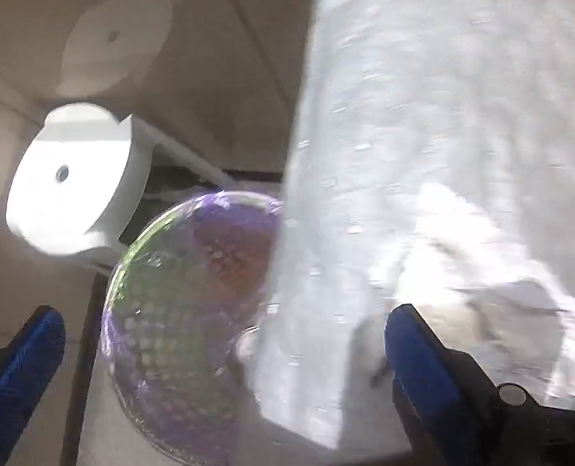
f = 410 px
Query: Of the two, pixel (446, 293) and pixel (55, 274), which is closest to the camera?
Result: pixel (446, 293)
Query: depth from camera for pixel (399, 221)
Measure in meters. Digits only.
Result: 0.196
Query: Estimate how far from the lens pixel (151, 358) is. Measure in meters. Digits only.
Result: 0.428
Query: Determine whether pixel (234, 289) is located at a distance greater than 0.7 m from the camera. Reply YES or NO.
Result: NO
